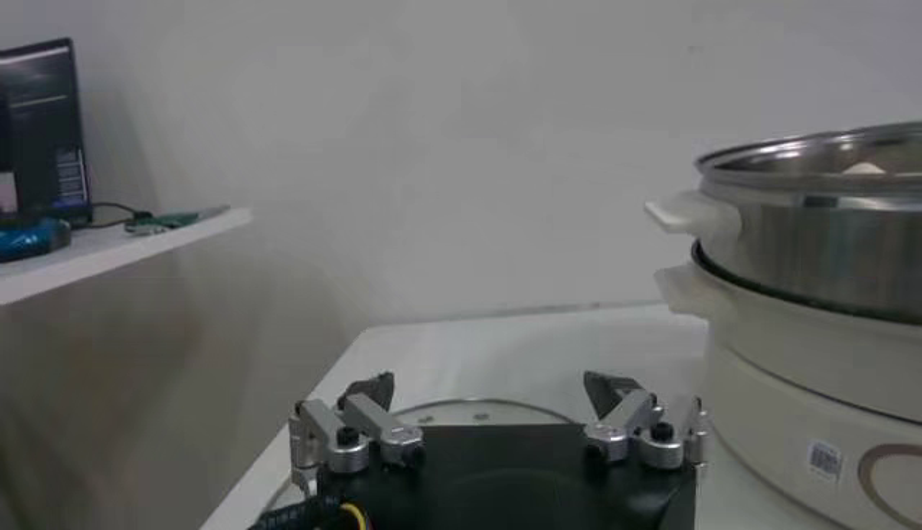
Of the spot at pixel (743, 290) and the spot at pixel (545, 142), the spot at pixel (743, 290) is lower.
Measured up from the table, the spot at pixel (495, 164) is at 218 mm.
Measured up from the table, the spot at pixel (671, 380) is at 0 mm.
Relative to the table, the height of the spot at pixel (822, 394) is 91 mm.
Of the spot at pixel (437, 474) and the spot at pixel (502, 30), the spot at pixel (437, 474) is lower.
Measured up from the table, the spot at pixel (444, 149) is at 246 mm.
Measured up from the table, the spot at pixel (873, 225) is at 197 mm.
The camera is 268 mm above the table.
